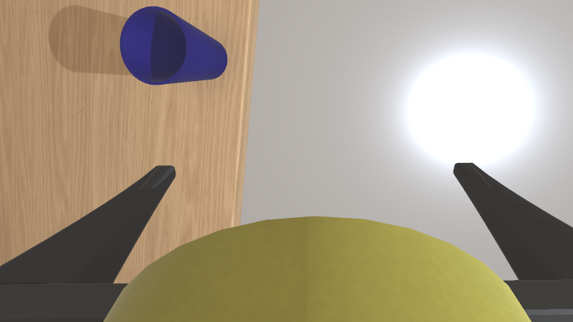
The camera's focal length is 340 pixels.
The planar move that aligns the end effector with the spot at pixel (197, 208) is 6.1 inches to the left and 9.1 inches down.
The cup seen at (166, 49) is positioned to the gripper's left.
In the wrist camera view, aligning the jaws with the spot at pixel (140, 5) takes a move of 8.6 inches to the left and 0.5 inches up.
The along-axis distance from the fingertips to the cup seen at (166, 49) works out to 11.9 inches.
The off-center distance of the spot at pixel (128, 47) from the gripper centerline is 7.1 inches to the left.
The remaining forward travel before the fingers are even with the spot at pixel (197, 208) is 11.1 inches.
